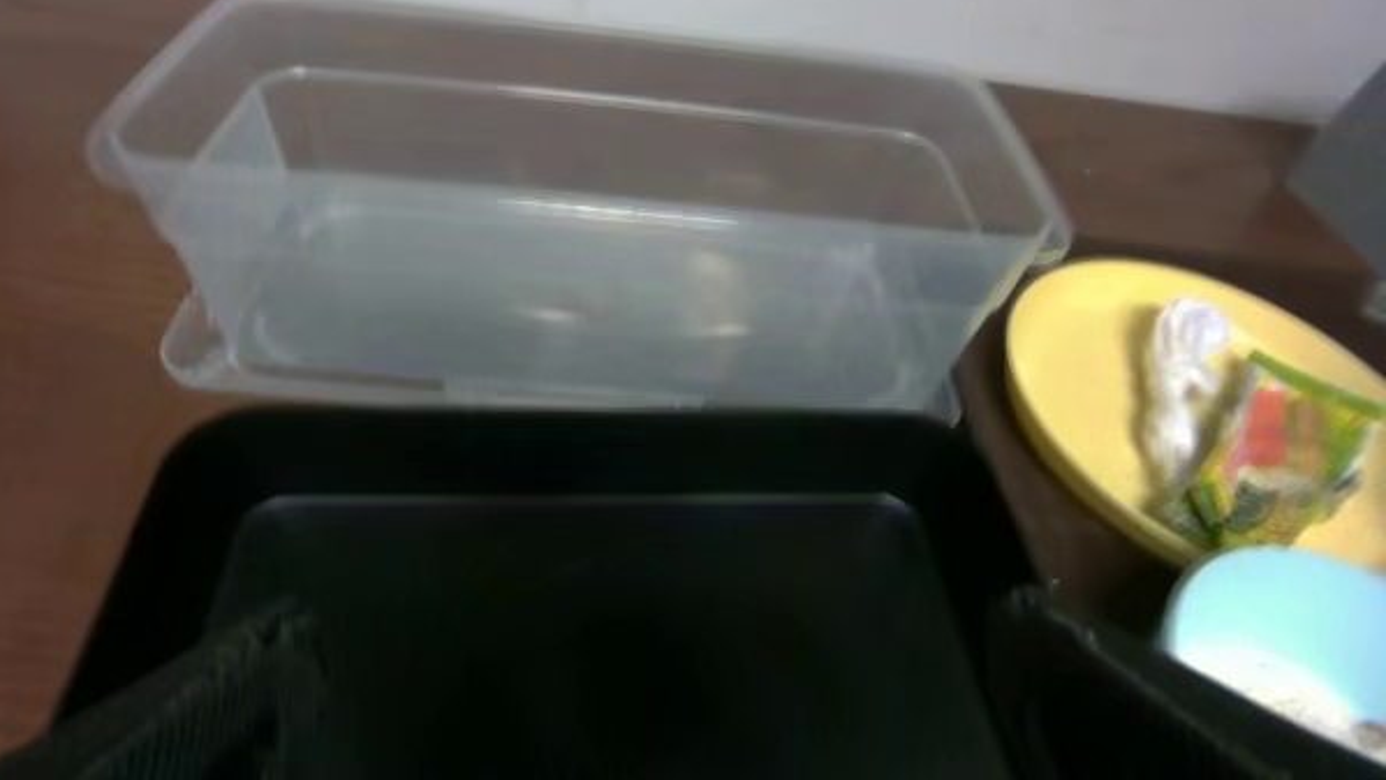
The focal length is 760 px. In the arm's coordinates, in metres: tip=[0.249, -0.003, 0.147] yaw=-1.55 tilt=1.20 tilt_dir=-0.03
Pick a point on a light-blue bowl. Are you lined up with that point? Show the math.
Light-blue bowl: at (1280, 602)
Where the gripper would land, going straight down: below the image
Gap right in the image: about 0.232 m
Gap up in the image: about 0.072 m
Image right, in the arm's axes = (cos(yaw), sin(yaw)) = (cos(-1.55), sin(-1.55)) = (0.021, -1.000)
Image up, in the arm's axes = (-sin(yaw), cos(yaw)) = (1.000, 0.021)
Move = gap right * image right + gap up * image up = 0.232 * (0.021, -1.000) + 0.072 * (1.000, 0.021) = (0.077, -0.230) m
Target = tip + move = (0.249, -0.003) + (0.077, -0.230) = (0.326, -0.233) m
Distance to move = sqrt(0.077^2 + (-0.230)^2) = 0.243 m
Lined up (within 0.02 m)? 0.243 >= 0.02, so no
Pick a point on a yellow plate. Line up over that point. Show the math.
Yellow plate: at (1086, 313)
Where the gripper would land, going straight down: below the image
Gap right in the image: about 0.241 m
Gap up in the image: about 0.237 m
Image right, in the arm's axes = (cos(yaw), sin(yaw)) = (cos(-1.55), sin(-1.55)) = (0.021, -1.000)
Image up, in the arm's axes = (-sin(yaw), cos(yaw)) = (1.000, 0.021)
Move = gap right * image right + gap up * image up = 0.241 * (0.021, -1.000) + 0.237 * (1.000, 0.021) = (0.242, -0.236) m
Target = tip + move = (0.249, -0.003) + (0.242, -0.236) = (0.491, -0.239) m
Distance to move = sqrt(0.242^2 + (-0.236)^2) = 0.338 m
Lined up to begin with (within 0.02 m)? 0.338 >= 0.02, so no
